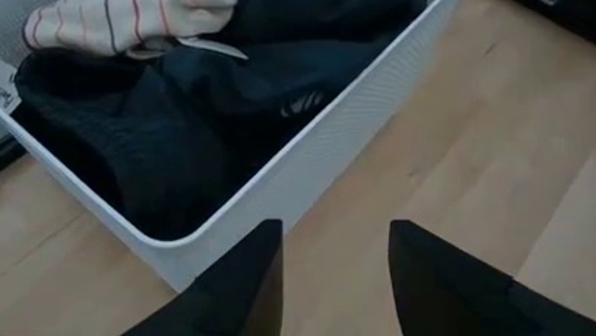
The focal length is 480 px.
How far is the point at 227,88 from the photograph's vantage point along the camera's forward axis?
0.307 m

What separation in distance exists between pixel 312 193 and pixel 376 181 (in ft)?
0.340

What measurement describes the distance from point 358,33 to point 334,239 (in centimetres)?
23.1

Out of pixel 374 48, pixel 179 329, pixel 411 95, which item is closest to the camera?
pixel 179 329

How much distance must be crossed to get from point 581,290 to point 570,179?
13.3cm

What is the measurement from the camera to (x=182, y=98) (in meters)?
0.309

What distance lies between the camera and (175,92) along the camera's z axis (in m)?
0.310

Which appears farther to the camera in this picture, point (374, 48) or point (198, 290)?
point (374, 48)

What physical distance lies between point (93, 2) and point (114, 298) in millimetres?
265

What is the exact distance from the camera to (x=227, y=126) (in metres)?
0.316

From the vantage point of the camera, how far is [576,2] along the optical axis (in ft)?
2.203

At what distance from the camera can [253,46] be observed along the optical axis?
1.122ft

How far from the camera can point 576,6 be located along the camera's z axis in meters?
0.670

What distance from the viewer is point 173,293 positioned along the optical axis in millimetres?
454

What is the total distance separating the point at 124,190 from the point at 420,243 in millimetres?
219

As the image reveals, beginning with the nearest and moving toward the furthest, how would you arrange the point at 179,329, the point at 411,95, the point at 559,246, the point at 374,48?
the point at 179,329
the point at 374,48
the point at 559,246
the point at 411,95

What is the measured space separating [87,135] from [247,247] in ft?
0.750

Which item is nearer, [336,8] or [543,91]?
[336,8]

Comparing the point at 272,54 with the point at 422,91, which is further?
the point at 422,91

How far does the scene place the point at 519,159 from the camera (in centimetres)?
56.2

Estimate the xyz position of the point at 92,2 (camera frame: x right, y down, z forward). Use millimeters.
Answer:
(-151, -122, 347)

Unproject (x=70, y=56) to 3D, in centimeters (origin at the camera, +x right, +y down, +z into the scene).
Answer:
(-16.0, -7.8, 33.2)

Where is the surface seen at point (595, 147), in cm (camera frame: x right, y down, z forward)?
(36.1, -2.5, 57.9)
